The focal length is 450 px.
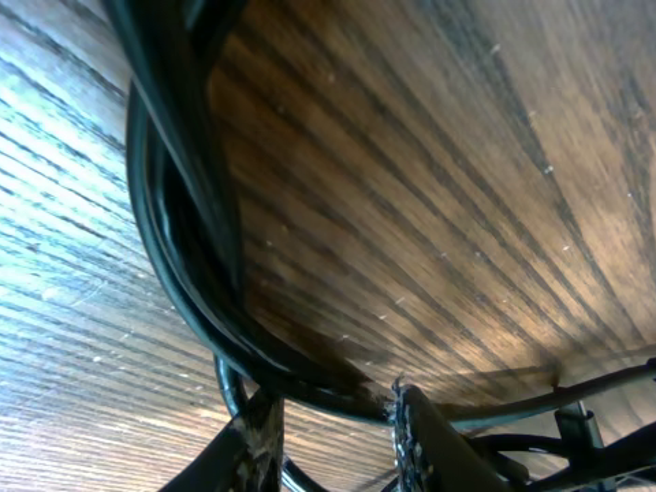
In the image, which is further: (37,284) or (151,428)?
(151,428)

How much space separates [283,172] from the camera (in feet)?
0.206

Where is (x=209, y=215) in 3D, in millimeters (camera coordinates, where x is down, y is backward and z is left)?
(-4, -61, 16)

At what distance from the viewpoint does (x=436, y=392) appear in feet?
0.385

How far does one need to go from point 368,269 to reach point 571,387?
8.6cm

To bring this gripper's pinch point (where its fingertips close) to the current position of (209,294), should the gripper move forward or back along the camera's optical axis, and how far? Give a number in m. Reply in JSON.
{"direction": "back", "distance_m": 0.025}

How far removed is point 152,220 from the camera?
2.42 inches

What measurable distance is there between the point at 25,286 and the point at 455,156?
0.226 ft

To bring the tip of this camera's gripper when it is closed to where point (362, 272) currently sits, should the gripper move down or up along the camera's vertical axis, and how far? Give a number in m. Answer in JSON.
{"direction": "up", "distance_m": 0.029}

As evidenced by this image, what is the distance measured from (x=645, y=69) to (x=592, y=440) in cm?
10.6

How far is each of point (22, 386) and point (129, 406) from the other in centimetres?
2.1

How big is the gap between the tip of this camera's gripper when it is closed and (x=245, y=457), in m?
0.034

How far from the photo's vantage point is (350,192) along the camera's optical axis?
6.7 cm

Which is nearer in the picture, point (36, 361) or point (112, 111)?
point (112, 111)

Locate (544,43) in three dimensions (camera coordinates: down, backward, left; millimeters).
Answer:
(-26, -55, -27)

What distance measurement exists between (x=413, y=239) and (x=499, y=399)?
0.077 m

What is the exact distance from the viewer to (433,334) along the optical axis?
9.7 centimetres

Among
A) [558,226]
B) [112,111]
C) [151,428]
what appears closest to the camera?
[112,111]

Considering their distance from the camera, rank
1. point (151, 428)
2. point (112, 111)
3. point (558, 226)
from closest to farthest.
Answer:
point (112, 111)
point (558, 226)
point (151, 428)

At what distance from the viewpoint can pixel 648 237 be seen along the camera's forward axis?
85mm

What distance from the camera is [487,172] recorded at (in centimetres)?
6.8

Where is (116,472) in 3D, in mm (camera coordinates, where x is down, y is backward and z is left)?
(61, -120, 57)

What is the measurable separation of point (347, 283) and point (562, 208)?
0.040 metres

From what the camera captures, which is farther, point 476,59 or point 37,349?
point 37,349

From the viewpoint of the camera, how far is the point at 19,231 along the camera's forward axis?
63 mm

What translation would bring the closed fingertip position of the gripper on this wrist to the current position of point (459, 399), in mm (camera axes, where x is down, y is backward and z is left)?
(9, -27, -34)

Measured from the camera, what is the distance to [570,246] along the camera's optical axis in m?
0.083
